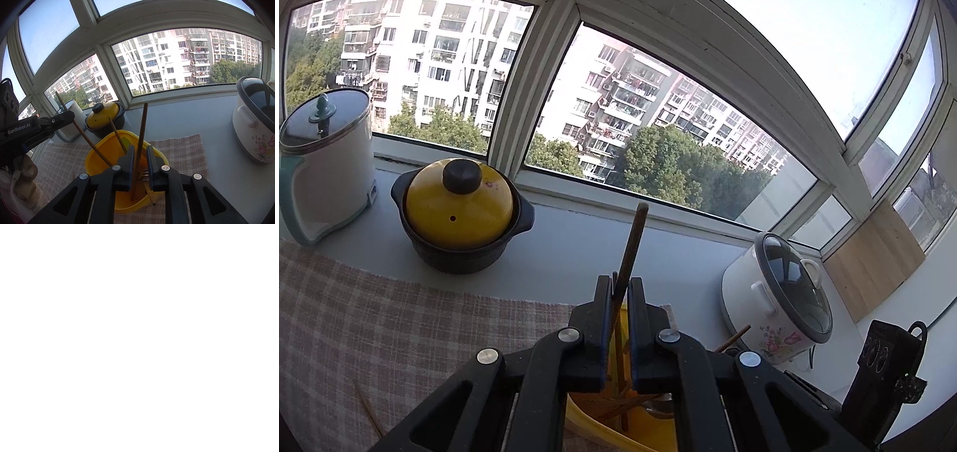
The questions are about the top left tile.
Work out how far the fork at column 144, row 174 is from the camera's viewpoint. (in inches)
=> 5.8 inches
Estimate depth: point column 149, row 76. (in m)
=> 0.447 metres
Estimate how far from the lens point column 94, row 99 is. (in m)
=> 0.586 metres
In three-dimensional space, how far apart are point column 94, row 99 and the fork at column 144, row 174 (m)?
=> 0.555 metres
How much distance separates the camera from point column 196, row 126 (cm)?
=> 31.6 centimetres
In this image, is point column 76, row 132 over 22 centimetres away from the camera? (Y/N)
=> Y
